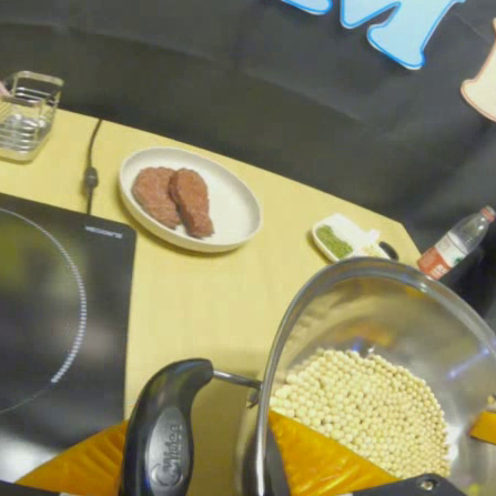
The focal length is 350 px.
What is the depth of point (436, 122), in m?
0.667
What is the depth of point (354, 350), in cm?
23.6
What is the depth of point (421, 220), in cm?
89.6
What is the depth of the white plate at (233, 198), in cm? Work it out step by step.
Actual size ≈ 21.9 cm
Edges: (121, 166), (255, 233)
Size in pixels = √((255 − 121)² + (233 − 166)²) = 150 px
Depth = focal length × actual size / size in pixels = 350 × 21.9 / 150 = 51.1 cm
